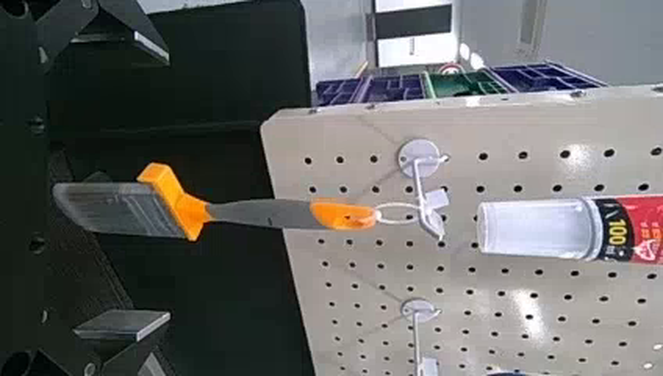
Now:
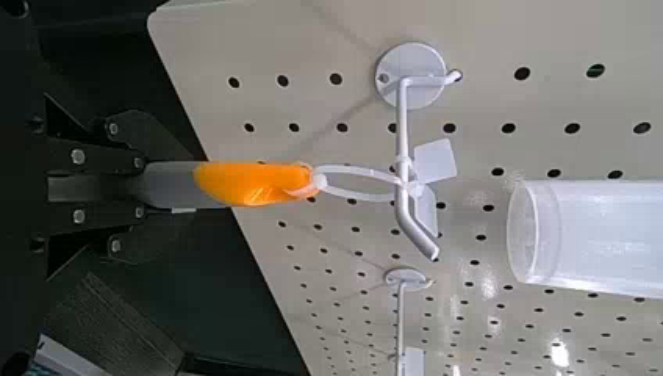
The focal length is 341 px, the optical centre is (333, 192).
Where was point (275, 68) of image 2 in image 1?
[336, 152]
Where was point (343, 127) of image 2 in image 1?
[376, 189]
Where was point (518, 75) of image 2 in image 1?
[481, 157]
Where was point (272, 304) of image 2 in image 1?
[301, 350]
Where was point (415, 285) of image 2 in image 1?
[425, 315]
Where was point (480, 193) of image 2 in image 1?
[467, 233]
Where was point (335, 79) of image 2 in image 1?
[373, 159]
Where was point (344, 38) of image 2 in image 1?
[380, 136]
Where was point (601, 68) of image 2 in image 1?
[525, 154]
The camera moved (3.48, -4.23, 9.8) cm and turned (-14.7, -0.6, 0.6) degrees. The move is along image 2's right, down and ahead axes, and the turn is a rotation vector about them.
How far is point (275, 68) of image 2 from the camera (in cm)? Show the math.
Same point in image 1: (336, 152)
Lens distortion: small
Corrected for the turn = (336, 152) rotated by (14.7, 0.6, -0.6) degrees = (339, 58)
Parallax in x = 339 - 275 = 64 px
Pixels from centre = 339 - 333 = 6 px
Depth = (focal length * move right - pixels from centre * move ahead) / parallax = (341 * 3.48 - 6 * 9.8) / 64 = (1186.68 - 58.8) / 64 = 1127.88 / 64 = 17.6 cm
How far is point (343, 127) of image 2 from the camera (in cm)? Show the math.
Same point in image 1: (376, 189)
Lens distortion: small
Corrected for the turn = (376, 189) rotated by (14.7, 0.6, -0.6) degrees = (381, 99)
Parallax in x = 381 - 343 = 38 px
Pixels from centre = 381 - 333 = 48 px
Depth = (focal length * move right - pixels from centre * move ahead) / parallax = (341 * 3.48 - 48 * 9.8) / 38 = (1186.68 - 470.4) / 38 = 716.28 / 38 = 18.8 cm
